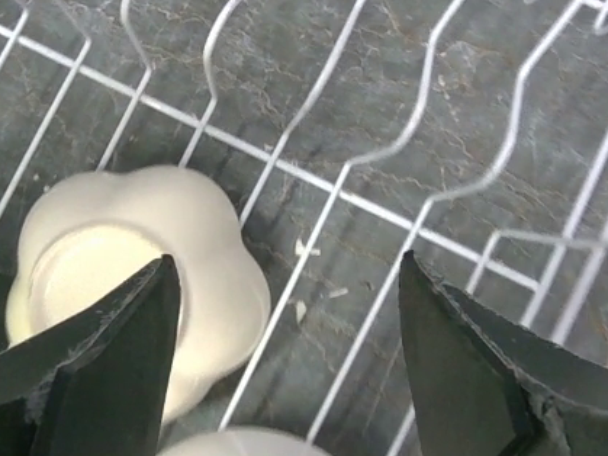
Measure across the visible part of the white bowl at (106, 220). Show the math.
Actual size ≈ 9.4 cm
Opposite edges: (26, 218), (260, 336)
Size in pixels = √((260 − 26)² + (336 − 218)²) = 262 px
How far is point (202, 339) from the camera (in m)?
0.21
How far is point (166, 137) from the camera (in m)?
0.28
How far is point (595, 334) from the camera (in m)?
0.25
